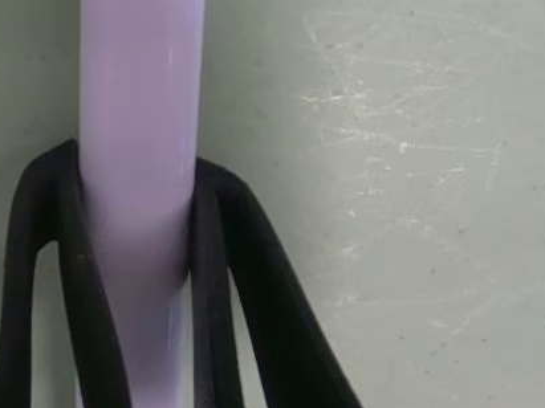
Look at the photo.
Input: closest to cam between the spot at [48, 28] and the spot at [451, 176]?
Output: spot at [48, 28]
